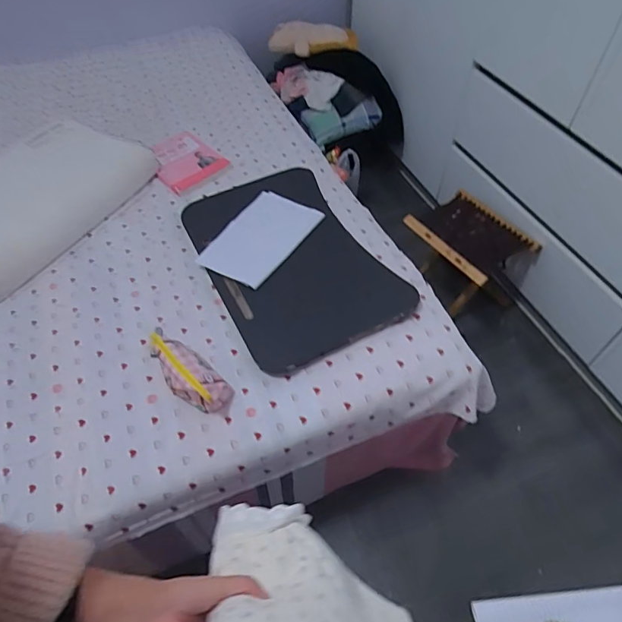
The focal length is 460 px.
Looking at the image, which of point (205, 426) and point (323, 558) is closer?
point (323, 558)

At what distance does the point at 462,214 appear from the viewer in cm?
159.6

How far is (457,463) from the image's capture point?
56.44 inches

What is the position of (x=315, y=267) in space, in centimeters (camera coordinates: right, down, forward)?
(1.1, -10.6, 111.8)

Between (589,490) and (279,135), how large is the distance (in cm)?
137.4

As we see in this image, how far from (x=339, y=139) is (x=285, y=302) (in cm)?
113.3

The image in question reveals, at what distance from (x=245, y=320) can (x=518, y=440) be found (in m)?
0.956

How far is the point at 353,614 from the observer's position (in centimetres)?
49.9

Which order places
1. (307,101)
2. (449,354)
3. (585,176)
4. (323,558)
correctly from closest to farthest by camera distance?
(323,558) < (449,354) < (585,176) < (307,101)

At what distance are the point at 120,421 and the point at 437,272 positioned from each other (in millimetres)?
1189

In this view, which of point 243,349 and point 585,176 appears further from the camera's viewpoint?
point 585,176

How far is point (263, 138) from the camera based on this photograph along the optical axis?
1457 millimetres

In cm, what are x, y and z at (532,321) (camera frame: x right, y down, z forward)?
(78.0, 3.6, 163.0)

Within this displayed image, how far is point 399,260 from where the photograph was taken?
1.171 metres

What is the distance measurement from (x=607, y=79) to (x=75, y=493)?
1.489 metres

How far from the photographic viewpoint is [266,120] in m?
1.520

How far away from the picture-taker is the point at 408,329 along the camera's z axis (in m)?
1.014

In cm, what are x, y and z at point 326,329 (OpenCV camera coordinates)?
(3.5, 4.1, 101.0)

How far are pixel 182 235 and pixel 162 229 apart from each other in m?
0.056

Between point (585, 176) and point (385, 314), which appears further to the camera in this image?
point (585, 176)

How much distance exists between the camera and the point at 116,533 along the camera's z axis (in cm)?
84.4

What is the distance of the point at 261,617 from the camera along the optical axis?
444 millimetres

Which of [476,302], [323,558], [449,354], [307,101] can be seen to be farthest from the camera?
[307,101]
